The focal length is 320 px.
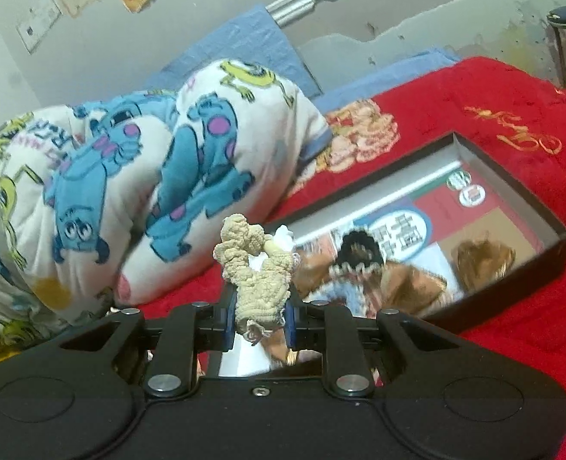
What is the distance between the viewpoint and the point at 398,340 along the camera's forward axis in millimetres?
74

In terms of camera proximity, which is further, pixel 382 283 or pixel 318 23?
pixel 318 23

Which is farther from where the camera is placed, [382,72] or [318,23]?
[318,23]

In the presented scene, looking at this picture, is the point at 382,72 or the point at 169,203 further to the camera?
the point at 382,72

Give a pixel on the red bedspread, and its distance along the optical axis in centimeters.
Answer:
[519,122], 30.8 centimeters

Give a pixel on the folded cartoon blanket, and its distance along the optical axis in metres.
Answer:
[142,182], 0.466 metres

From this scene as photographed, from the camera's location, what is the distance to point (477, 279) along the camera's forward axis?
0.195m

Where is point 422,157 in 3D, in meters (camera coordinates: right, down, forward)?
(0.164, -0.081, 0.342)

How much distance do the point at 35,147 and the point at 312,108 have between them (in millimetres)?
561

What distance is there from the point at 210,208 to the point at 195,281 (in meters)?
0.117

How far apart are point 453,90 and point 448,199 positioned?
0.312 metres

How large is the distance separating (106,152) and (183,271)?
24.3 centimetres

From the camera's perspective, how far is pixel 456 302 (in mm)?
183

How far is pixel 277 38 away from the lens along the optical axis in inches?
37.84

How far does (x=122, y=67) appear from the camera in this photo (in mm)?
1038

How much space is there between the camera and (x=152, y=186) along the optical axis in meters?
0.478

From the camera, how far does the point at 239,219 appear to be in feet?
0.494

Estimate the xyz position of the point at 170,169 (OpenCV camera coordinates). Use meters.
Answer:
(-0.166, -0.090, 0.449)

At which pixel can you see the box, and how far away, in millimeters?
[519, 203], 223 millimeters

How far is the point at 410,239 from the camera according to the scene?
0.295 meters
